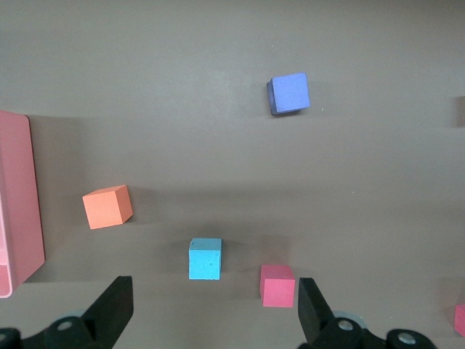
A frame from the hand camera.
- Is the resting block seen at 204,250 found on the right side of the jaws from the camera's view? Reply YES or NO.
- NO
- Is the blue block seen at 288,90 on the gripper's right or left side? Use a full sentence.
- To grasp the blue block seen at 288,90, the jaws have to slide right.
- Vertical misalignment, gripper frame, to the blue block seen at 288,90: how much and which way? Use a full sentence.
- The gripper's vertical error to the blue block seen at 288,90, expressed in its own frame, is 0.182 m up.
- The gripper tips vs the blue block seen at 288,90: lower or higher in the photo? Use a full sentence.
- The gripper tips are lower in the photo.
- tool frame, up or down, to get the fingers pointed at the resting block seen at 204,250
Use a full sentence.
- For pointing at the resting block seen at 204,250, the required vertical shift in the gripper's frame is down.
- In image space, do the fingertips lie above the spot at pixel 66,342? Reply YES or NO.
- YES.
